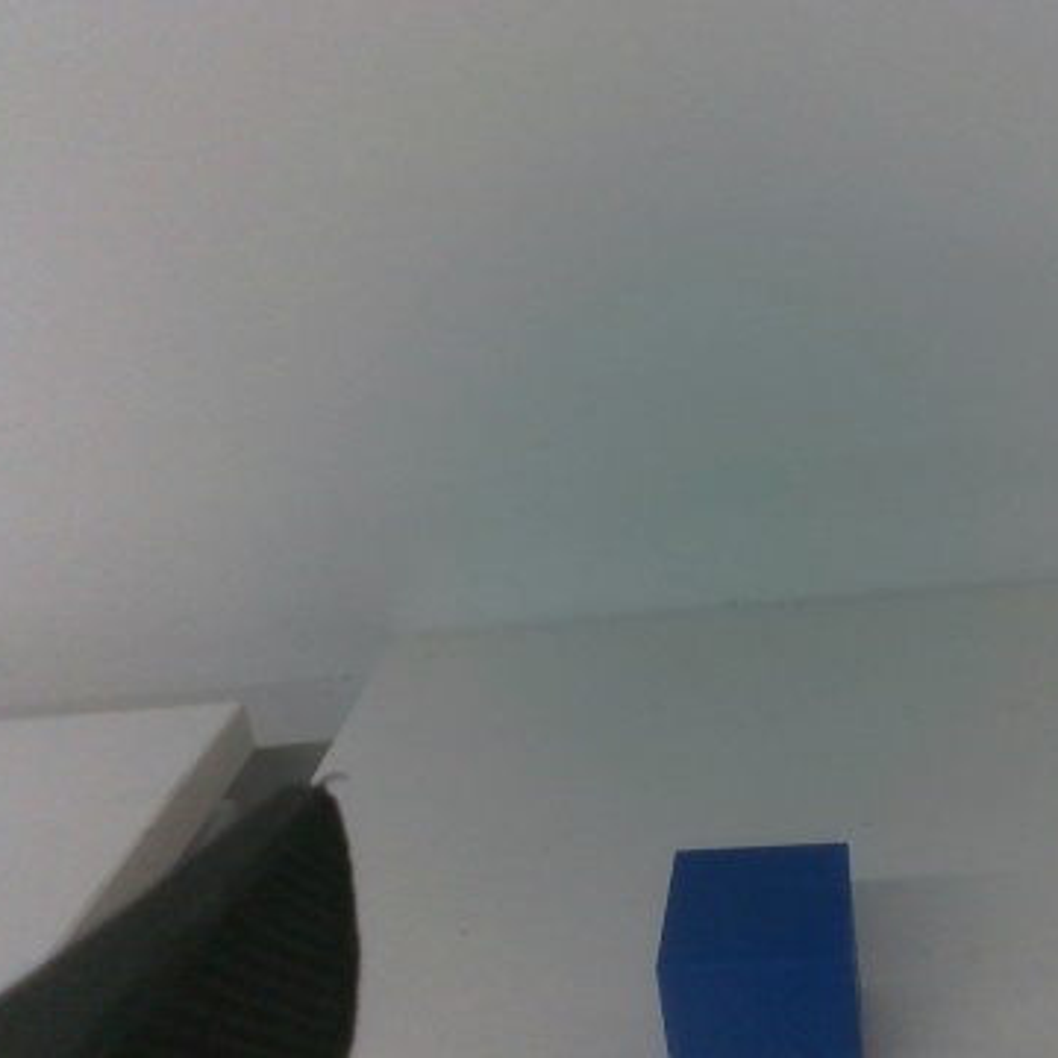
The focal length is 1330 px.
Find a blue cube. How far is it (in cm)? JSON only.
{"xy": [762, 947], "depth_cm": 34.0}
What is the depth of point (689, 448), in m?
0.62
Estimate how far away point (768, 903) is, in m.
0.35
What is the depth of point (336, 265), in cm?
59.1
